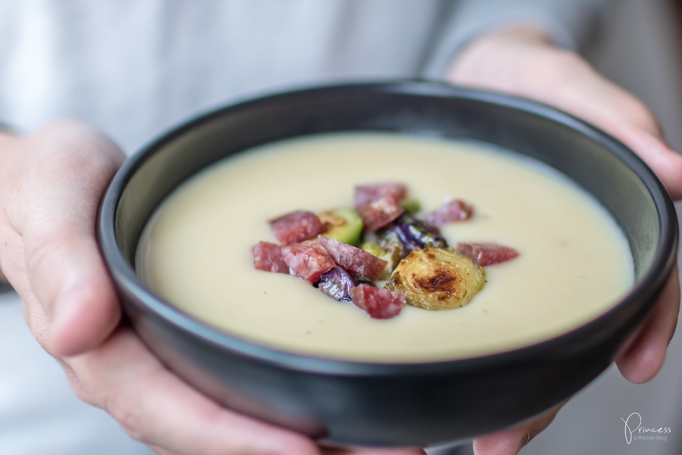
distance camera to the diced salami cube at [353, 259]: 27.2 cm
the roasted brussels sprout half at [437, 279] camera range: 26.1 cm
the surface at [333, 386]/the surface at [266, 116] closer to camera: The surface at [333, 386]
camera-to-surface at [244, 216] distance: 30.8 cm
